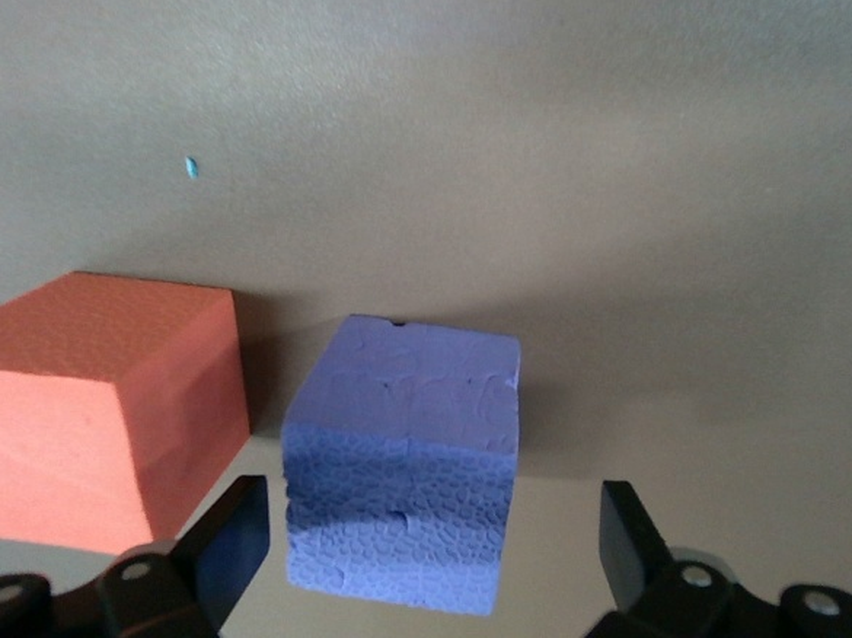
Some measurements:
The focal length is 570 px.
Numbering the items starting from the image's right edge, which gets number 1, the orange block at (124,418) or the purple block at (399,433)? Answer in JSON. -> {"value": "the purple block"}
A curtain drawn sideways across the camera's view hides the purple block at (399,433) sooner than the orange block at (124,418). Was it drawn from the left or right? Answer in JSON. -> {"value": "right"}
